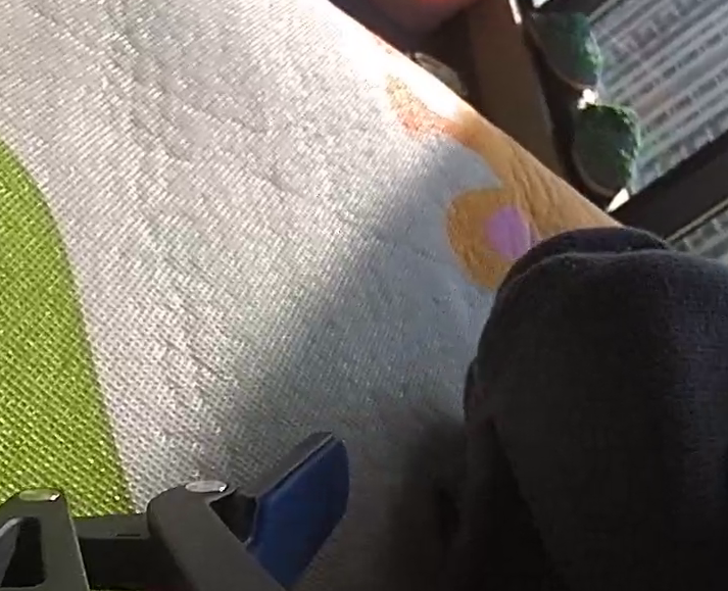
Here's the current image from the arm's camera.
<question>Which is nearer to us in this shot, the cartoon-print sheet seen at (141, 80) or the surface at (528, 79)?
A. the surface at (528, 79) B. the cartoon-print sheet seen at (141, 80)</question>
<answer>B. the cartoon-print sheet seen at (141, 80)</answer>
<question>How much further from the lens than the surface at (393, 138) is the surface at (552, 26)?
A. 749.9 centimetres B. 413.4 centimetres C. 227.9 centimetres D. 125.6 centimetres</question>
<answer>D. 125.6 centimetres</answer>
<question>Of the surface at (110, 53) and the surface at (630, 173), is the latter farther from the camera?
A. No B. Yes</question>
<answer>B. Yes</answer>
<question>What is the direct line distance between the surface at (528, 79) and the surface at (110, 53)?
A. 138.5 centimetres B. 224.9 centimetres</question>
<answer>A. 138.5 centimetres</answer>
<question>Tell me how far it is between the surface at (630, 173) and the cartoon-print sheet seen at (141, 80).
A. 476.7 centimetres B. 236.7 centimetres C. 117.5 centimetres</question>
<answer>C. 117.5 centimetres</answer>
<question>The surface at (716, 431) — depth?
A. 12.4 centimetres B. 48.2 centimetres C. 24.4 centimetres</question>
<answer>A. 12.4 centimetres</answer>
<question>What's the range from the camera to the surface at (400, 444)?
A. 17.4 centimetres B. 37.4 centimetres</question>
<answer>A. 17.4 centimetres</answer>
